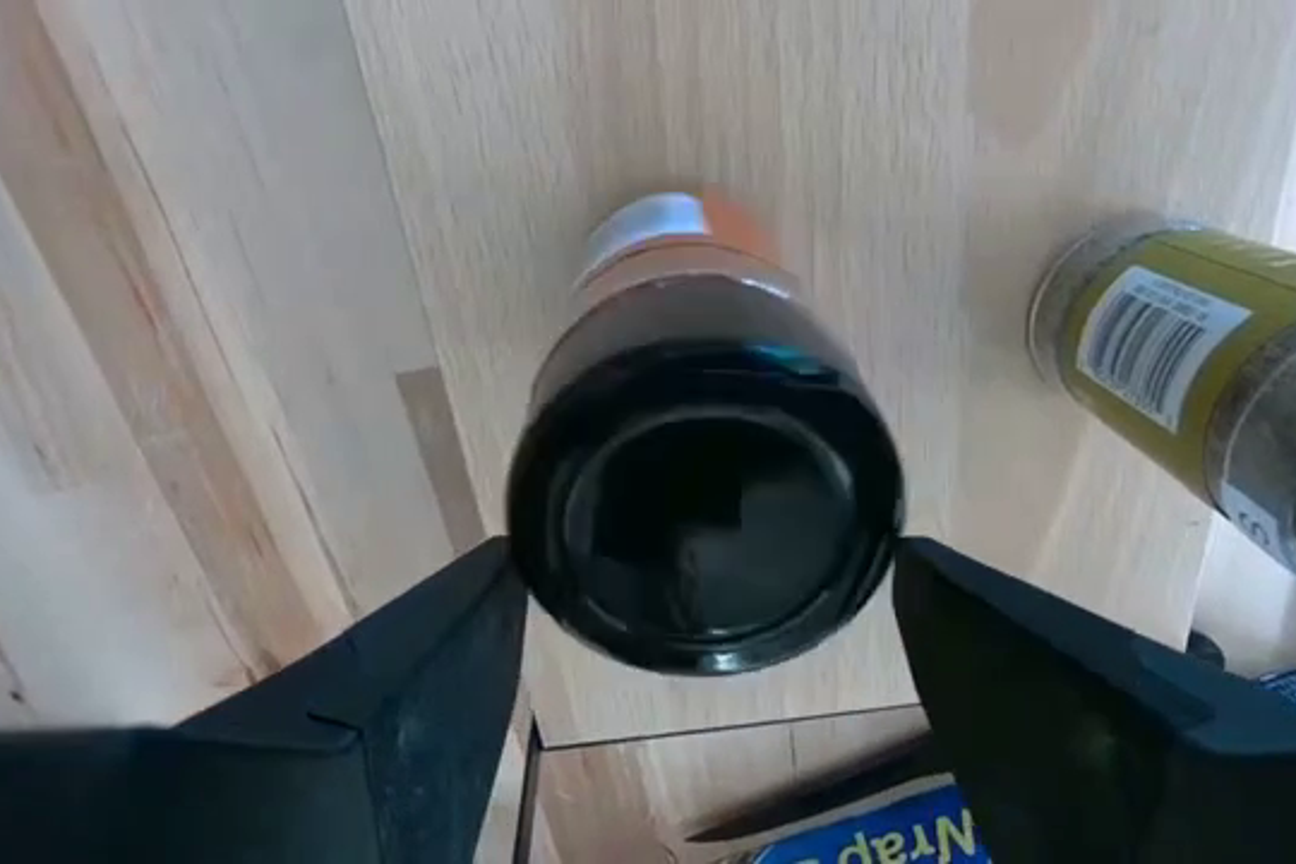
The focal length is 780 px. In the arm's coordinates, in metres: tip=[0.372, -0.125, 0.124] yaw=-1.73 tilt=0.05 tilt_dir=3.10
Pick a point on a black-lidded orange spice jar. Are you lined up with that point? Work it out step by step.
Black-lidded orange spice jar: at (704, 483)
Spot straight below the gripper: (716, 567)
Error right in the picture ≈ -0.003 m
Error up in the picture ≈ 0.018 m
Picture right, in the arm's axes = (cos(yaw), sin(yaw)) = (cos(-1.73), sin(-1.73)) = (-0.159, -0.987)
Picture up, in the arm's axes = (-sin(yaw), cos(yaw)) = (0.987, -0.159)
Move = error right × picture right + error up × picture up = -0.003 × (-0.159, -0.987) + 0.018 × (0.987, -0.159) = (0.018, 0.000) m
Target = tip + move = (0.372, -0.125) + (0.018, 0.000) = (0.390, -0.125) m
Distance to move = √(0.018² + 0.000²) = 0.018 m
Lined up (within 0.02 m)? 0.018 < 0.02, so yes
